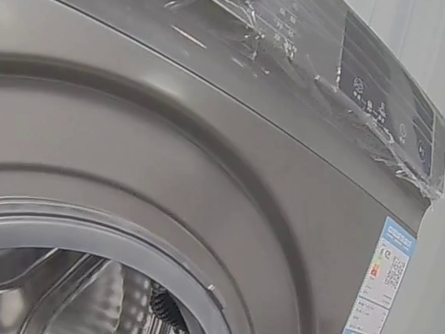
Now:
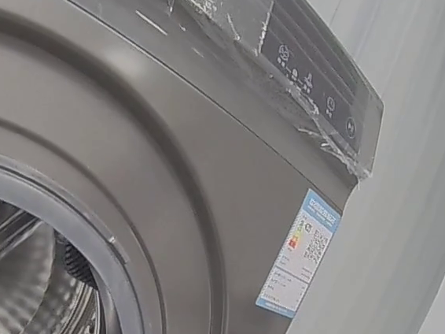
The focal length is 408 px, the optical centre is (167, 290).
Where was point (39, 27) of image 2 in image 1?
[132, 81]
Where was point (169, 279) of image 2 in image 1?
[261, 319]
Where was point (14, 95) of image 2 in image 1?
[110, 151]
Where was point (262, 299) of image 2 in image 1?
[348, 330]
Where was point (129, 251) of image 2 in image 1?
[223, 295]
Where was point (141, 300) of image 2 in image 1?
out of view
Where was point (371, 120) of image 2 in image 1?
[438, 140]
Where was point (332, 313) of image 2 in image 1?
[391, 325]
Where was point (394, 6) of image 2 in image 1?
[426, 9]
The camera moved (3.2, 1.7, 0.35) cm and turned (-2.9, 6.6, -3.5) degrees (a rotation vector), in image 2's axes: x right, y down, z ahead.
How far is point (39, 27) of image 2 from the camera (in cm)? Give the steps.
Match in image 1: (132, 81)
Lens distortion: too large to triangulate
Depth by eye ≈ 17.7 cm
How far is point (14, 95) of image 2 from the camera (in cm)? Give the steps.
Match in image 1: (110, 151)
Lens distortion: too large to triangulate
Depth by eye ≈ 19.5 cm
